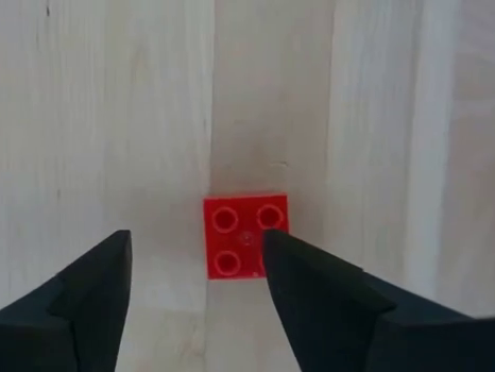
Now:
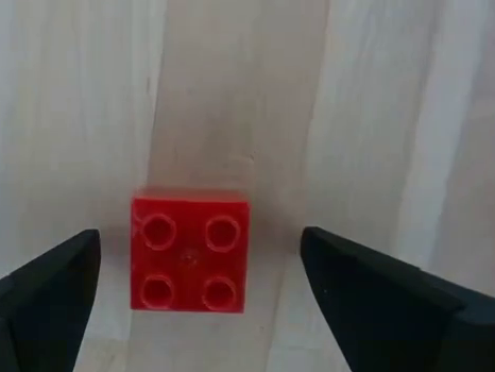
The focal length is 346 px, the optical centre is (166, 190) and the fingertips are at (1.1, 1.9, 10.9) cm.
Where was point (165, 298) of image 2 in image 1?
[233, 267]
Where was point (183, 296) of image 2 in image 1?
[246, 265]
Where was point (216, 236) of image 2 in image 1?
[265, 220]
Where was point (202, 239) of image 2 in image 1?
[256, 223]
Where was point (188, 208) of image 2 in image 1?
[244, 202]
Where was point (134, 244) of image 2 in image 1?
[207, 230]
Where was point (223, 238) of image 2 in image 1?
[271, 221]
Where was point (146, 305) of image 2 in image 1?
[220, 274]
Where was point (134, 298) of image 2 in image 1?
[210, 269]
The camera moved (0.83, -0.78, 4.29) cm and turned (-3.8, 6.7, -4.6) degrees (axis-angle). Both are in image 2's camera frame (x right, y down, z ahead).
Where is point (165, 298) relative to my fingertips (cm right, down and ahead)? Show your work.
In image 1: (233, 267)
Lens distortion: small
Without the rotation = (233, 267) rotated by (3.8, -6.7, 4.6) degrees = (186, 246)
Disparity in y = 246 - 298 = -52 px
Pixels from centre = 246 - 190 = 56 px
Depth = (focal length × move down - pixels from centre × move ahead) / disparity = (346 × (-0.78) - 56 × 4.29) / (-52) = (-269.88 - 240.24) / (-52) = -510.12 / (-52) = 9.8 cm
Right of the camera = (x - centre x) × depth / focal length = (165 - 166) × 9.8 / 346 = 0.0 cm
Down from the camera = (y - centre y) × depth / focal length = (298 - 190) × 9.8 / 346 = 3.1 cm
From the fingertips = (right, down, depth) - fingertips = (0.0, 3.1, 9.8) - (1.1, 1.9, 10.9) = (-1.1, 1.2, -1.1) cm
If I closed now, would that point be between the fingertips? yes
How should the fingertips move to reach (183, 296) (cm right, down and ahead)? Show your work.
In image 1: (246, 265)
Lens distortion: small
Without the rotation = (246, 265) rotated by (3.8, -6.7, 4.6) degrees = (198, 244)
Disparity in y = 244 - 296 = -52 px
Pixels from centre = 244 - 190 = 54 px
Depth = (focal length × move down - pixels from centre × move ahead) / disparity = (346 × (-0.78) - 54 × 4.29) / (-52) = (-269.88 - 231.66) / (-52) = -501.54 / (-52) = 9.6 cm
Right of the camera = (x - centre x) × depth / focal length = (183 - 166) × 9.6 / 346 = 0.5 cm
Down from the camera = (y - centre y) × depth / focal length = (296 - 190) × 9.6 / 346 = 2.9 cm
From the fingertips = (right, down, depth) - fingertips = (0.5, 2.9, 9.6) - (1.1, 1.9, 10.9) = (-0.6, 1.0, -1.3) cm
If I closed now, would that point be between the fingertips? yes
